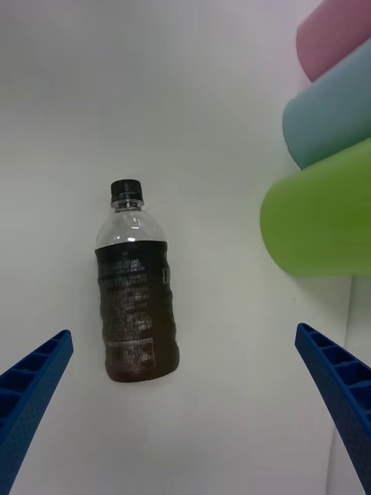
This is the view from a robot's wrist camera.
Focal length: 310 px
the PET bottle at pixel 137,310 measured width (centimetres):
7
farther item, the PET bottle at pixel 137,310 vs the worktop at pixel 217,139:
worktop
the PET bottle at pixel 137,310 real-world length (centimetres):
18
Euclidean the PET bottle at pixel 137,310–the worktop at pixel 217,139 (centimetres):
26
